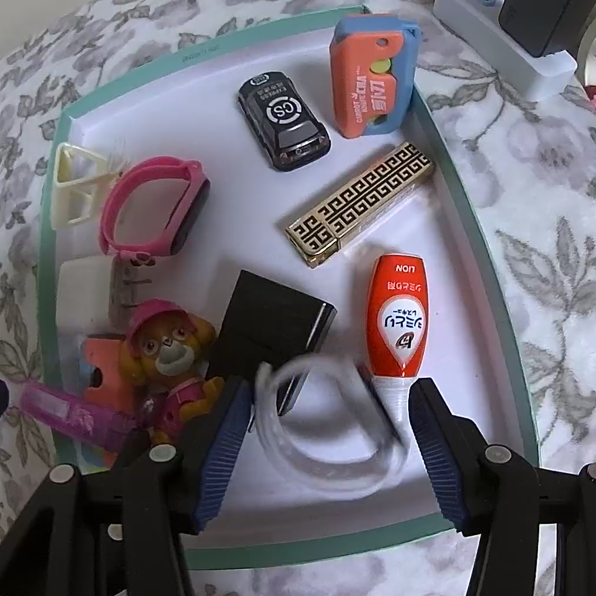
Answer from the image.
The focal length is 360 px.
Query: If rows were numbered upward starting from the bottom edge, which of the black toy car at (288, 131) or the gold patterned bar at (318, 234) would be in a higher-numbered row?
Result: The black toy car
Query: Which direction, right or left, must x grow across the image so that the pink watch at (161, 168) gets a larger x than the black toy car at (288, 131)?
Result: Left
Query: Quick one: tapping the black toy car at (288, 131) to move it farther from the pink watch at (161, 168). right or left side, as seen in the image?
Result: Left
